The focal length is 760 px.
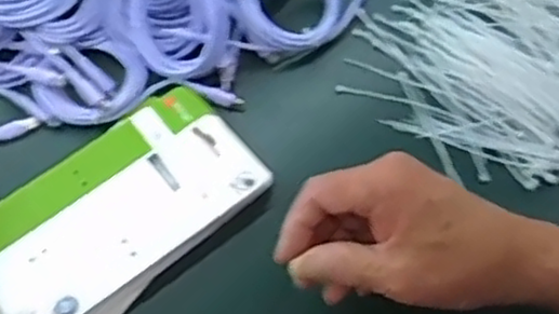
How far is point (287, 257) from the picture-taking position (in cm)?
43.6

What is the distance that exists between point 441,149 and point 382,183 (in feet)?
0.48

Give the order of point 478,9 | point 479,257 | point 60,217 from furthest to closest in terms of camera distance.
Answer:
point 478,9, point 60,217, point 479,257

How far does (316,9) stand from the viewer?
60.0cm

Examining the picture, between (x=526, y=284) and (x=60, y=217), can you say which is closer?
(x=526, y=284)

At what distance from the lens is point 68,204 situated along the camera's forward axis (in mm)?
519

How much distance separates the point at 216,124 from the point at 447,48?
182 millimetres

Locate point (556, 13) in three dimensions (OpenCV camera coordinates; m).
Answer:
(0.211, -0.110, 0.570)

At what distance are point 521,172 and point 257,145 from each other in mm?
184

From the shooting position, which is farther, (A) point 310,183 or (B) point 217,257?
(B) point 217,257

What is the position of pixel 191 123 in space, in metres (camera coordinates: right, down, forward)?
(-0.062, -0.024, 0.537)

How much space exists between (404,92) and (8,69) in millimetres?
293

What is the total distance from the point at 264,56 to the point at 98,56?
0.13 m

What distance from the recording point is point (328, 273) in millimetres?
421

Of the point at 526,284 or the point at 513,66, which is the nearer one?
the point at 526,284

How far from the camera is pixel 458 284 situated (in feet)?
1.30

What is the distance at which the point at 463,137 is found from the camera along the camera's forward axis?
0.54 metres

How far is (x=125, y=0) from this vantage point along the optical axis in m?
0.56

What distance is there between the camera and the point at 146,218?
50.5 centimetres

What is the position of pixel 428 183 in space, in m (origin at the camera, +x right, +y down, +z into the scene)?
(0.080, 0.014, 0.410)

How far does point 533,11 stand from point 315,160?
8.10 inches

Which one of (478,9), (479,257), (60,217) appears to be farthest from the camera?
(478,9)

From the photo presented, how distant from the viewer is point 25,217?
51.4cm
